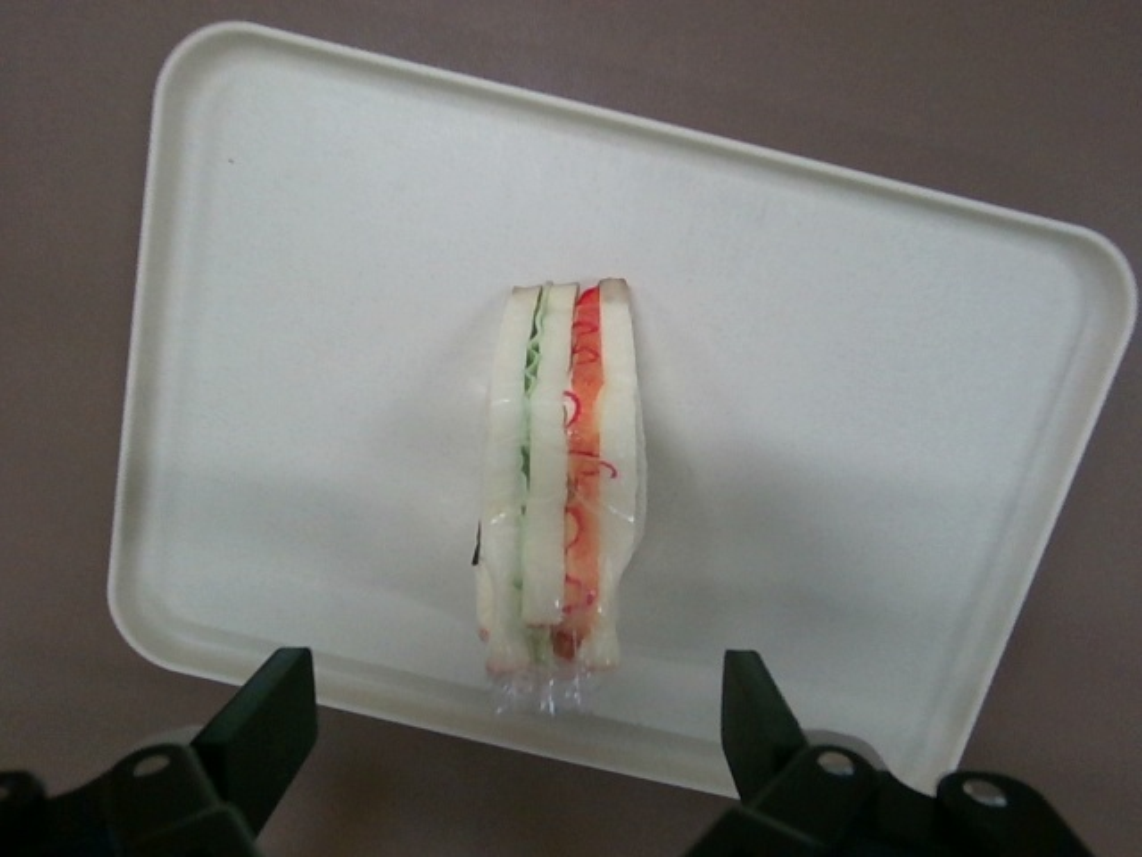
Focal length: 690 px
Q: I'm wondering whether the tray is less wide than 36 cm. Yes or no?
A: Yes.
Q: The tray length?
A: About 38.3 cm.
Q: What's the camera depth reading for the sandwich?
A: About 22.1 cm.
Q: What distance separates the tray from the camera?
A: About 27.7 cm.
